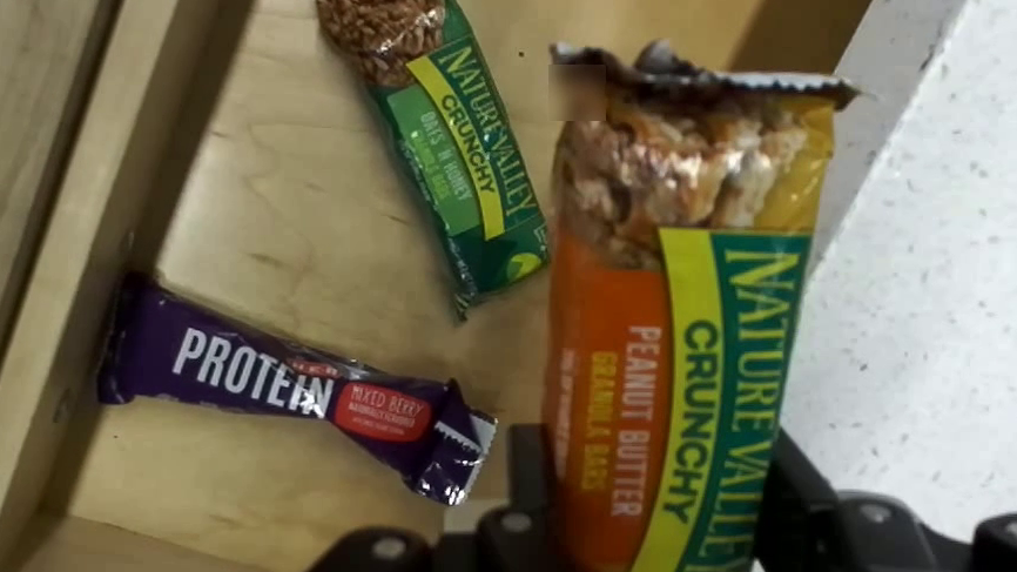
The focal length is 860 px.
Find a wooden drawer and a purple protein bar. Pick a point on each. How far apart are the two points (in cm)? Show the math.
Wooden drawer: at (72, 537), depth ≈ 33.1 cm
Purple protein bar: at (186, 355), depth ≈ 31.0 cm
Gap in the image plane ≈ 8.6 cm
Depth gap = 33.1 − 31.0 = 2.1 cm
Straight-line distance = √(gap in the image plane² + depth gap²) = √(8.6² + 2.1²) = 8.9 cm
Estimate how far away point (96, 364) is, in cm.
33.5
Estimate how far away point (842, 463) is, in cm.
21.8
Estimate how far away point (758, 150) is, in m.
0.120
